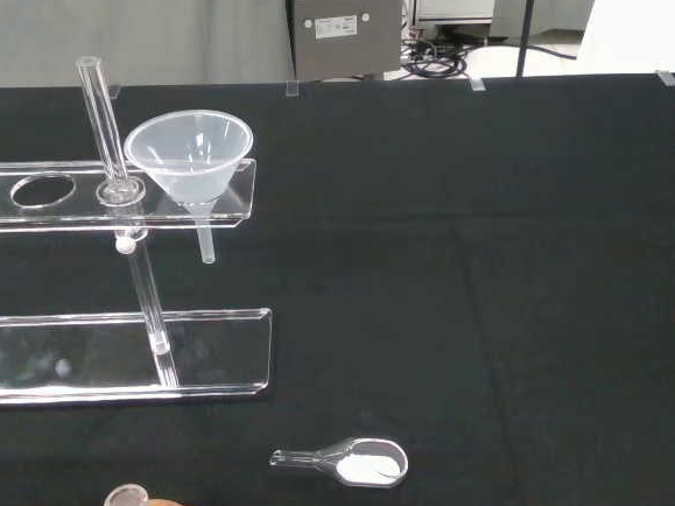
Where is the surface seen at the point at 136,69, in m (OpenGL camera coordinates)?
(-0.472, 0.434, -1.686)

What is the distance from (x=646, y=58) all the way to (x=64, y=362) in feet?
4.247

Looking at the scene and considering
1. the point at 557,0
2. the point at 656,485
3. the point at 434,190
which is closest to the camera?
the point at 656,485

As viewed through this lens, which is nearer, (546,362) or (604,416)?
(604,416)

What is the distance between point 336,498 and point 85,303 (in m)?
0.324

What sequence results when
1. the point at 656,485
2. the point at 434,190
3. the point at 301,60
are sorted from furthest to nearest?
the point at 301,60
the point at 434,190
the point at 656,485

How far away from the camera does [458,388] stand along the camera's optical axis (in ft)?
2.044

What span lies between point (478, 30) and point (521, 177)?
1655 mm

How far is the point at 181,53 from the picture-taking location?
5.548ft

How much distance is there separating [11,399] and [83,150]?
0.395 m

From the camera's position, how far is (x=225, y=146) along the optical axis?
20.95 inches

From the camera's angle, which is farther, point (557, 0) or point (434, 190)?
point (557, 0)

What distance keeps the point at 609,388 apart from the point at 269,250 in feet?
1.183

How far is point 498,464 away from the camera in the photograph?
566 mm

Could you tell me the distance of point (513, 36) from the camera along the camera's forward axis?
7.231 feet

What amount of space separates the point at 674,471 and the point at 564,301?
193mm

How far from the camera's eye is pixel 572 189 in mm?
852

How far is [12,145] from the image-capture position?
0.925 metres

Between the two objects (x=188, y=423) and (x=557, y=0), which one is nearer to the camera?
(x=188, y=423)

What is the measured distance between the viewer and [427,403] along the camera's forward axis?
610mm

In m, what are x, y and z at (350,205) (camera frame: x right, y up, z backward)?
(0.015, 0.055, -0.827)

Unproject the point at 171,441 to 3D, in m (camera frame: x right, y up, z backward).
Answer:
(-0.134, -0.153, -0.583)

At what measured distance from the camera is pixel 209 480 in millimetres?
555
